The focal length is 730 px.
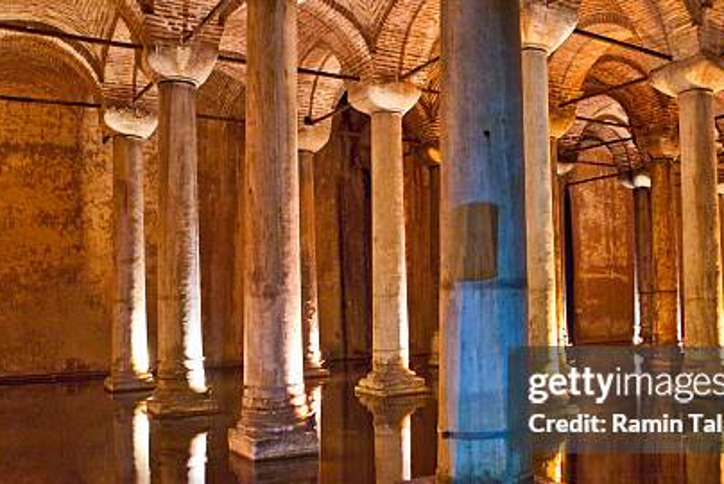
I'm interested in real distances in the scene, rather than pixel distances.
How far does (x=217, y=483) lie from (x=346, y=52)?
830 cm

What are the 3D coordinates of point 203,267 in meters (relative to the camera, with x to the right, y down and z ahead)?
(-3.79, 0.64, 17.85)

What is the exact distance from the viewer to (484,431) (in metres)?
4.26

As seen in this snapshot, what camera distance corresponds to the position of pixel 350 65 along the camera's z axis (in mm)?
12710

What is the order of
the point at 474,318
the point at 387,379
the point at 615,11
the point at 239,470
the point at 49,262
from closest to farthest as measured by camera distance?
the point at 474,318, the point at 239,470, the point at 387,379, the point at 615,11, the point at 49,262

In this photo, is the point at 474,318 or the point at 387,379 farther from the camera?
the point at 387,379

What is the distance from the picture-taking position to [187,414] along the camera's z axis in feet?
32.5

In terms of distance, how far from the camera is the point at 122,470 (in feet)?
22.9

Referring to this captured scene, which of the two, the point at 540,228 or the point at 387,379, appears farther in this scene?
the point at 387,379

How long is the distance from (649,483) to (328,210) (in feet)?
47.7

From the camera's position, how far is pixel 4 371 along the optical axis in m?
15.8

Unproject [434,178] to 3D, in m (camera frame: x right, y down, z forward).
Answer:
(2.01, -1.74, 20.12)

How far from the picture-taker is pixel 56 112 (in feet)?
55.4

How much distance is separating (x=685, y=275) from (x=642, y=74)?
296 inches

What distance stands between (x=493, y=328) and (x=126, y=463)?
4.63 m

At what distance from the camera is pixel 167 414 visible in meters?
9.87

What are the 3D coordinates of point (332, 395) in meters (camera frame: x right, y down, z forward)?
(-0.49, 2.57, 12.17)

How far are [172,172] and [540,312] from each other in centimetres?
541

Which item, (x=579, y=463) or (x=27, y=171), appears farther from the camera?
(x=27, y=171)

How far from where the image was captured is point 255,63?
766cm

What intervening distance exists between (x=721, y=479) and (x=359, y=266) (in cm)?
1451

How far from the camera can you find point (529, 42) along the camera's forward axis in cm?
918

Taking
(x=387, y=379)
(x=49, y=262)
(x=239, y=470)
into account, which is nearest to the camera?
(x=239, y=470)
